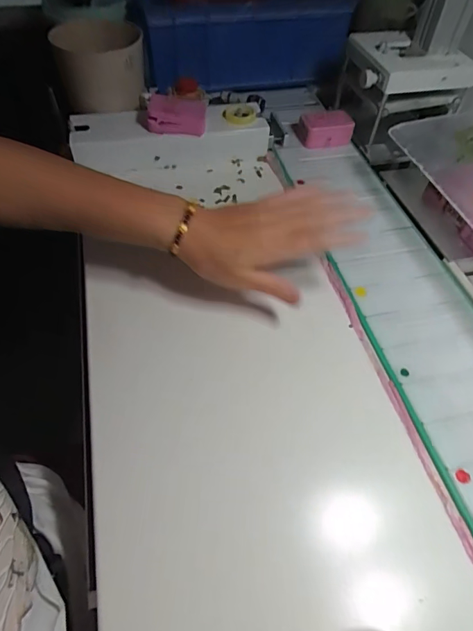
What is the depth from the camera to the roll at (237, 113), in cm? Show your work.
Edges: (222, 116), (255, 111)
Real size across the line of sight ≈ 4.4 cm
Size in pixels = √((255 - 222)² + (116 - 111)²) = 33 px
Focal length ≈ 430 px
Distance from the camera = focal length × real size / size in pixels = 430 × 4.4 / 33 = 57.3 cm
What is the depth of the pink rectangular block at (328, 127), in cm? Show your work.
Edges: (295, 131), (355, 126)
Real size across the line of sight ≈ 8.5 cm
Size in pixels = √((355 - 295)² + (131 - 126)²) = 60 px
Distance from the camera = focal length × real size / size in pixels = 430 × 8.5 / 60 = 60.9 cm
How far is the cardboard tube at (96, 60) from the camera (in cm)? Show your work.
Edges: (47, 39), (142, 39)
Real size across the line of sight ≈ 12.9 cm
Size in pixels = 142 - 47 = 95 px
Distance from the camera = focal length × real size / size in pixels = 430 × 12.9 / 95 = 58.4 cm
